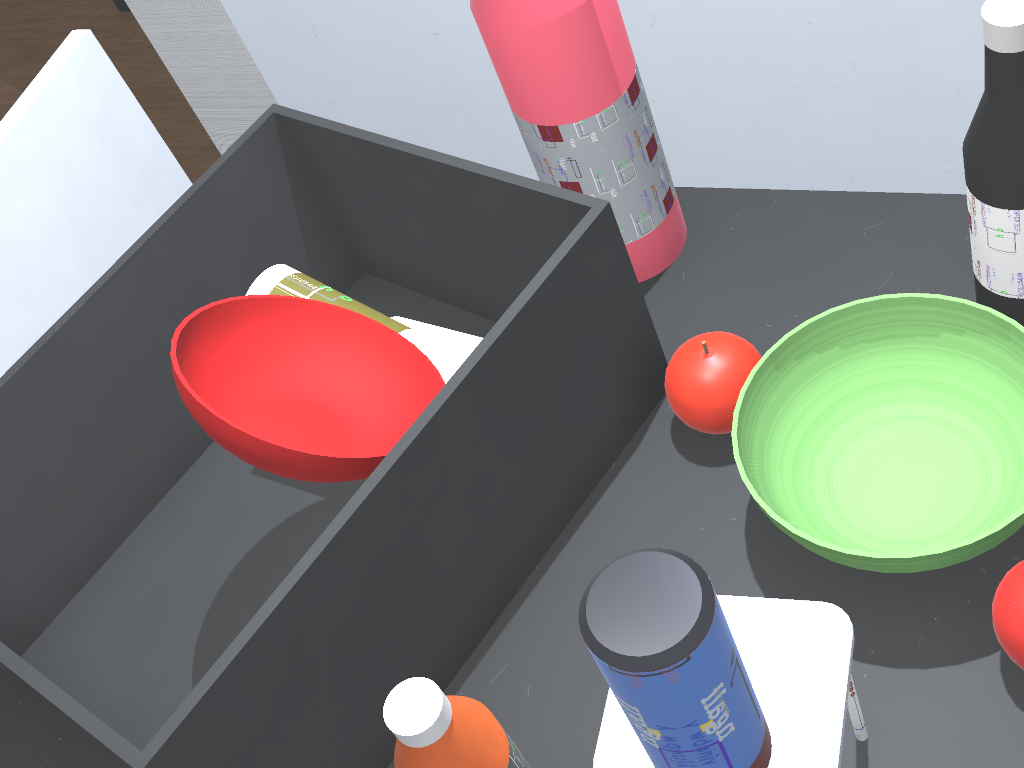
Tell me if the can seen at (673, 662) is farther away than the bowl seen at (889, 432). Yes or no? no
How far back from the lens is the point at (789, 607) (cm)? The estimated depth of the point at (789, 607) from the camera is 64.4 centimetres.
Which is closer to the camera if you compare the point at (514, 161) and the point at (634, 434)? Comparing how far the point at (514, 161) and the point at (634, 434) are from the camera, the nearer is the point at (634, 434).
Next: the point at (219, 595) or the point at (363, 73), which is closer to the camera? Of the point at (219, 595) and the point at (363, 73), the lower depth value goes to the point at (219, 595).
